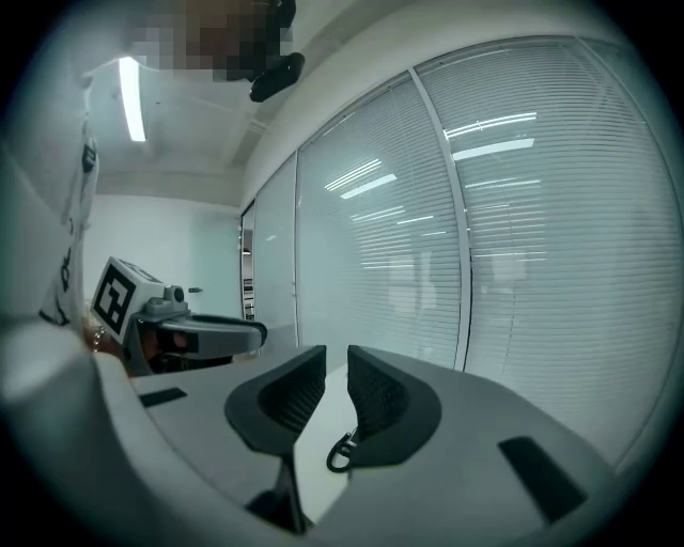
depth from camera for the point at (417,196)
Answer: 61 centimeters or so.
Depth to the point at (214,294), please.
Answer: Somewhere near 233 centimeters.
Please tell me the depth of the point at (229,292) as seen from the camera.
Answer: Around 249 centimeters.
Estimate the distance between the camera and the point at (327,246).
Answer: About 99 centimeters from the camera.
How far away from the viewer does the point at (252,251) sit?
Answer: 199 centimeters or so.
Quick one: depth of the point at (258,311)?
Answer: 187 centimeters.
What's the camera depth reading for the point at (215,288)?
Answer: It's about 234 centimeters away.
